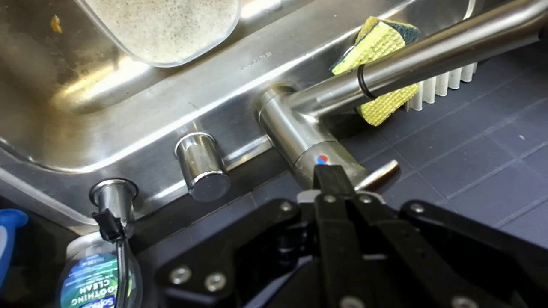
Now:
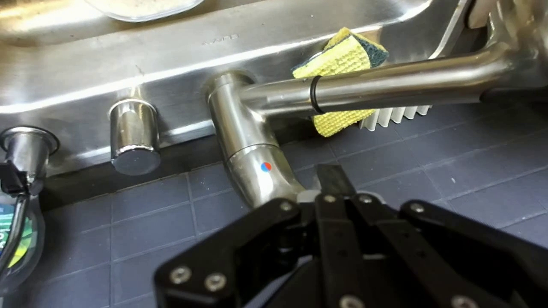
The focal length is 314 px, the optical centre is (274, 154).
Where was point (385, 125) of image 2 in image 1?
[432, 101]
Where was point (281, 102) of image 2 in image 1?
[332, 99]
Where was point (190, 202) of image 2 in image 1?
hidden
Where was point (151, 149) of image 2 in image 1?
[221, 172]
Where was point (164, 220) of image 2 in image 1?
hidden
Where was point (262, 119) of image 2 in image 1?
[315, 120]
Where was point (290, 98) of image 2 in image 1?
[340, 92]
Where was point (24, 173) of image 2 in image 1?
[118, 219]
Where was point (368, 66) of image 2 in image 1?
[403, 46]
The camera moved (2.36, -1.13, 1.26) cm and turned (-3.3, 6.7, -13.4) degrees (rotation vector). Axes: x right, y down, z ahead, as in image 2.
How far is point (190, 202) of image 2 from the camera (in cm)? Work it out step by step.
Match in image 1: hidden, so can't triangulate
Depth by eye: about 39.8 cm
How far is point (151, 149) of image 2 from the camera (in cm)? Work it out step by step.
Match in image 1: (221, 172)
Lens distortion: small
Without the rotation = (221, 172) rotated by (3.3, -6.7, 13.4) degrees = (182, 137)
Disparity in x = 182 - 151 = 31 px
Pixels from centre = 182 - 274 = -92 px
Depth = (focal length * move right - pixels from centre * move ahead) / disparity = (314 * 2.36 - (-92) * 1.26) / 31 = (741.04 - (-115.92)) / 31 = 856.96 / 31 = 27.6 cm
